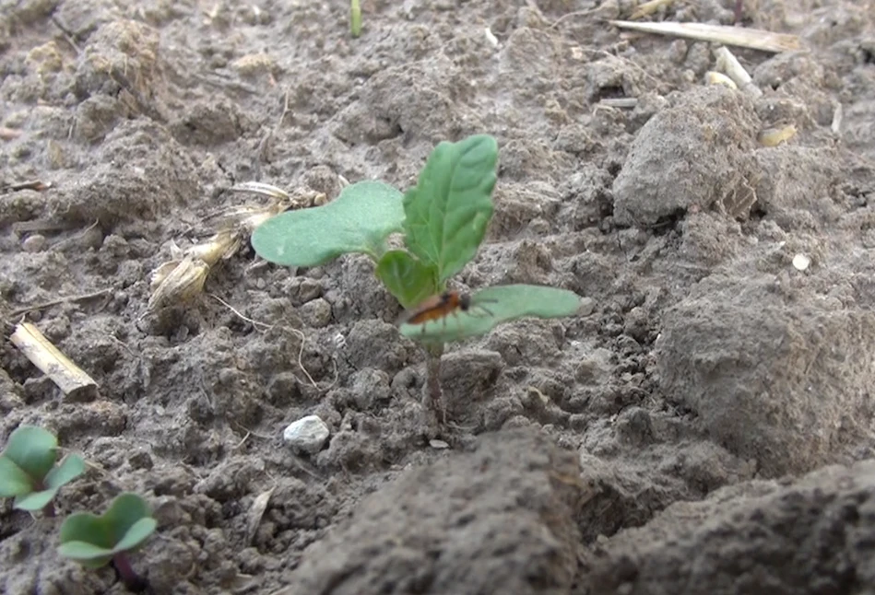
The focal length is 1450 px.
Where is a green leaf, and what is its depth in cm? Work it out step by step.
Pixel: (496, 312)
Opposite edges: (404, 334), (573, 292)
Apparent size = √((573 - 404)² + (334 - 292)²) = 174 px
Real size ≈ 1.6 cm
Depth = focal length × real size / apparent size = 1450 × 1.6 / 174 = 13.3 cm
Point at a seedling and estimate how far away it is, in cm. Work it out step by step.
Pixel: (426, 248)
Opposite edges: (279, 215), (578, 303)
Apparent size = √((578 - 279)² + (303 - 215)²) = 312 px
Real size ≈ 3.0 cm
Depth = focal length × real size / apparent size = 1450 × 3.0 / 312 = 13.9 cm
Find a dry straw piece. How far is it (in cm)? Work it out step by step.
Pixel: (718, 35)
Opposite edges: (609, 22), (799, 44)
Apparent size = √((799 - 609)² + (44 - 22)²) = 191 px
Real size ≈ 2.7 cm
Depth = focal length × real size / apparent size = 1450 × 2.7 / 191 = 20.5 cm
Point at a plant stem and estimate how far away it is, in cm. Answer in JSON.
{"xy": [432, 390], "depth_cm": 14.6}
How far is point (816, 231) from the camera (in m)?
0.170
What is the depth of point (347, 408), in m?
0.151
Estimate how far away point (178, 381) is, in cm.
15.4
